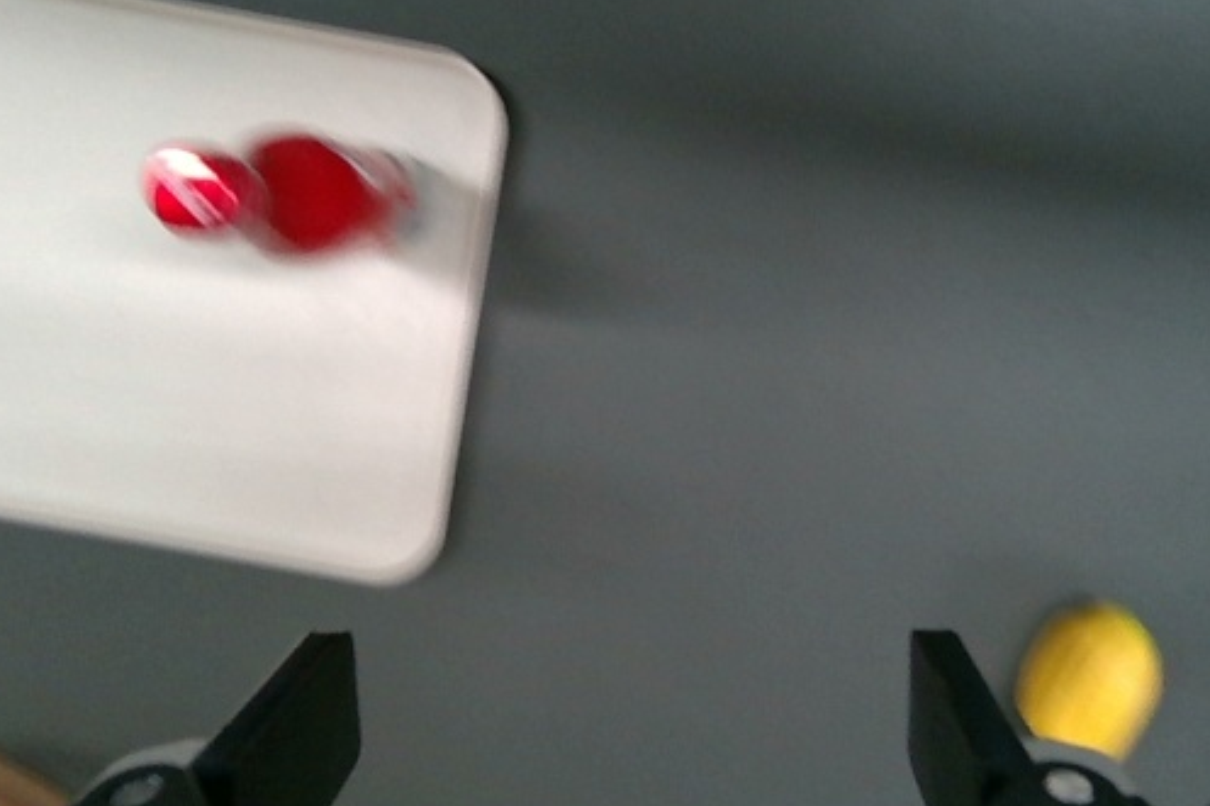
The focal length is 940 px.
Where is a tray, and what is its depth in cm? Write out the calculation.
Location: (110, 376)
Edges: (116, 537), (210, 10)
Apparent size = sqrt((210 - 116)**2 + (537 - 10)**2) = 535 px
Actual size ~ 27.2 cm
Distance = focal length * actual size / apparent size = 940 * 27.2 / 535 = 47.8 cm
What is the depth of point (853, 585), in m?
0.498
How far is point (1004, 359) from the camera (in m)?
0.486
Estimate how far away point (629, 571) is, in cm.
49.3
